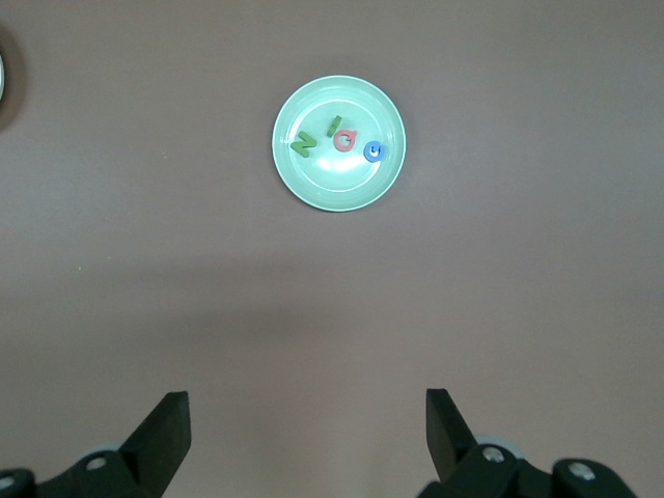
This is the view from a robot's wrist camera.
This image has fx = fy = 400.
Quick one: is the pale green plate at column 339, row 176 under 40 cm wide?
yes

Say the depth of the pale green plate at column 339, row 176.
24.3 in or so.

